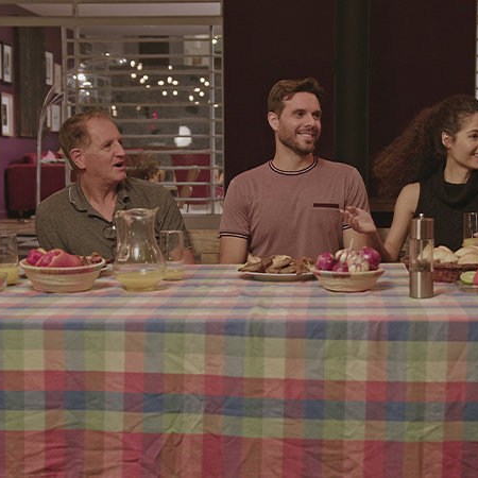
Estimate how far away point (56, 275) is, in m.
1.834
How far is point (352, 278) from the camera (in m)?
1.817
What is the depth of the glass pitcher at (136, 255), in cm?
185.4
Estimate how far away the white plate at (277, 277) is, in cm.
199.2
